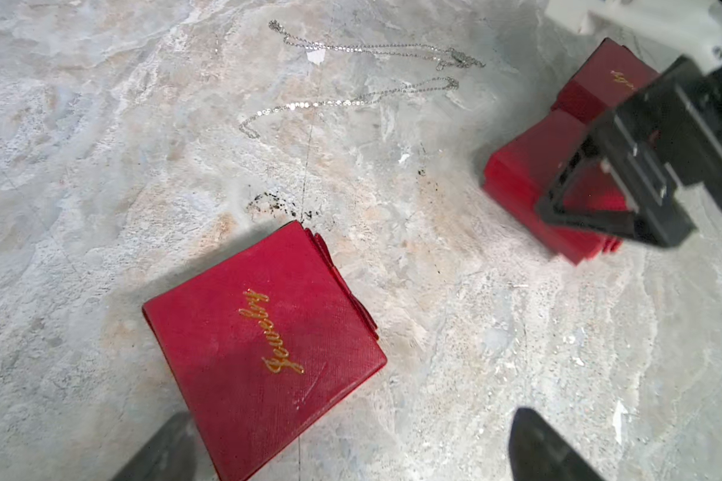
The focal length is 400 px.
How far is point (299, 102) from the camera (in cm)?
30.3
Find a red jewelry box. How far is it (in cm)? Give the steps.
Position in the image: (263, 329)
Edges: (220, 263), (309, 424)
Apparent span = √((309 - 220)² + (424 - 263)²) = 184 px
Physical span ≈ 8.2 cm
Distance = focal length × physical span / apparent span = 400 × 8.2 / 184 = 17.8 cm
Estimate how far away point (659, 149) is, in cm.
19.6
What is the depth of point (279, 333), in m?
0.188
